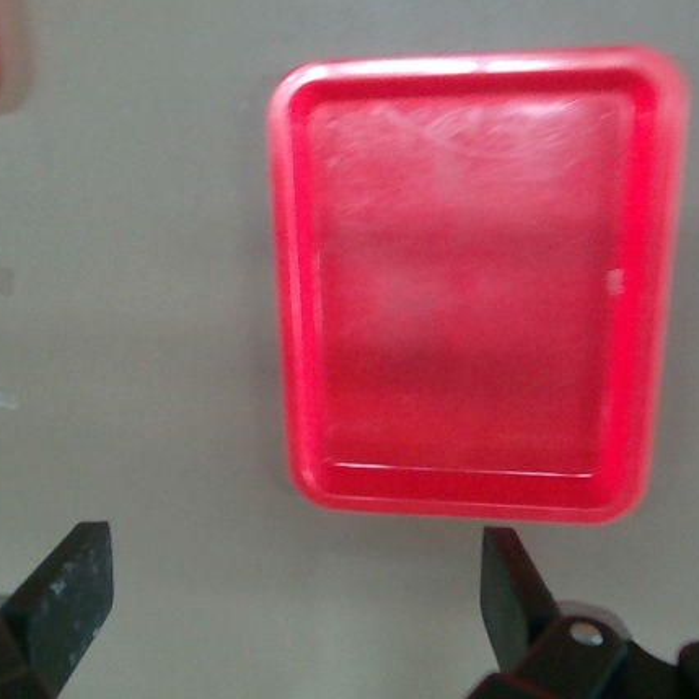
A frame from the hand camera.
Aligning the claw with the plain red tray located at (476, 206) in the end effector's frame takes 4.2in right and 3.9in up.
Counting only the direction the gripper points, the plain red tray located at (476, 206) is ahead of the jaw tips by 11.8in.
